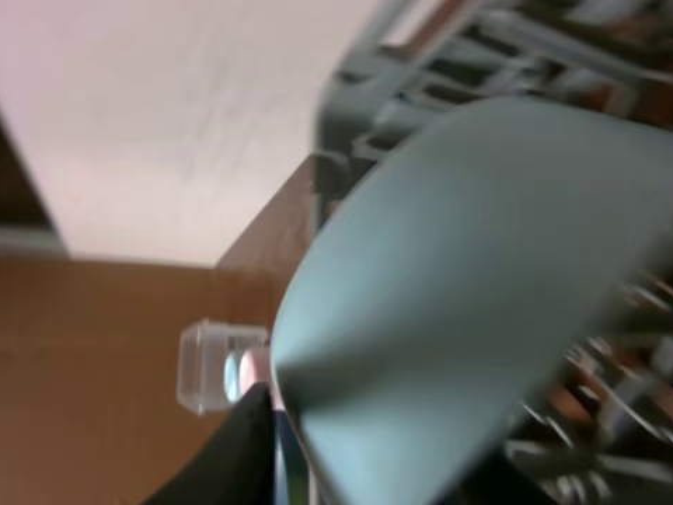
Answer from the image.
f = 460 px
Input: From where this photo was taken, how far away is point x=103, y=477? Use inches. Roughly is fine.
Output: Close to 43in.
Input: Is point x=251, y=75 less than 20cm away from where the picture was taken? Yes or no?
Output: No
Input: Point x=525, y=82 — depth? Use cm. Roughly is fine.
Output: 25cm, roughly.
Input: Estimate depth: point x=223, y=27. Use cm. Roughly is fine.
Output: Maybe 39cm.
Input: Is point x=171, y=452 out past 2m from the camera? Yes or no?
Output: No
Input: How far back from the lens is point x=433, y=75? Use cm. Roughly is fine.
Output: 27cm from the camera.
